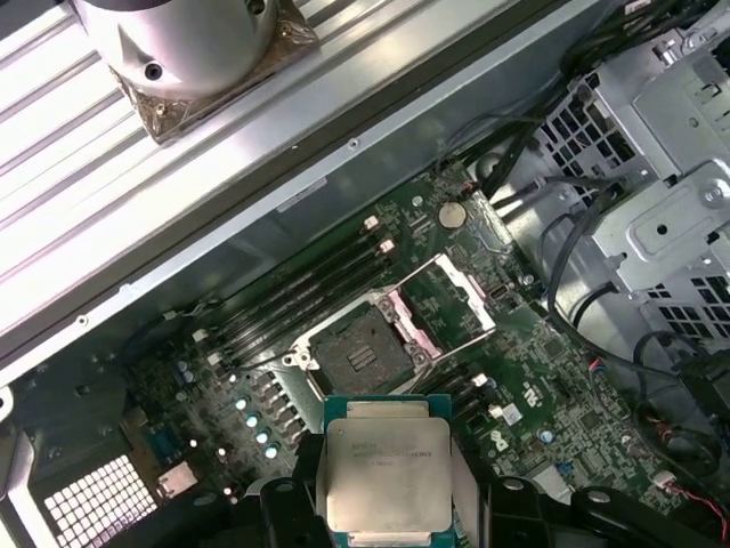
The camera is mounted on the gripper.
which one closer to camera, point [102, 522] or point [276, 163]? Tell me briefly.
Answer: It's point [276, 163].
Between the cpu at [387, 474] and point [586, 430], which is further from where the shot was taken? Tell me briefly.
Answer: Point [586, 430] is deeper.
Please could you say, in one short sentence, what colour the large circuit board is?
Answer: The large circuit board is green.
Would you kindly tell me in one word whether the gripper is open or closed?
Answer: Closed
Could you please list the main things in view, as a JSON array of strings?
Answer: ["cpu", "motherboard", "cpu socket", "memory slots", "coin cell battery", "cables", "metal computer case", "gripper fingers"]
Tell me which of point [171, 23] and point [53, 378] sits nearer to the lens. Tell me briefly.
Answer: Point [53, 378] is in front.
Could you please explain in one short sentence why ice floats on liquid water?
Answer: Ice floats because it is less dense than liquid water.
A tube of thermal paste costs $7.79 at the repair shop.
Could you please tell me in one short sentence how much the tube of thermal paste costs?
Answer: The tube of thermal paste costs $7.79.
